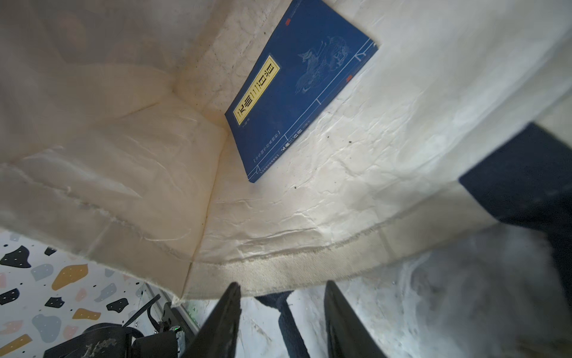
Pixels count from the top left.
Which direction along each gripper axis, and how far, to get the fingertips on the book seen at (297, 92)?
Right: 1.3 cm; up: 7.0 cm; forward: 14.8 cm
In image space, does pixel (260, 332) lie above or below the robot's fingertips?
Below
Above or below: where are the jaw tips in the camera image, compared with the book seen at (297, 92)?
Below
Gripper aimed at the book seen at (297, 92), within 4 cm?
No
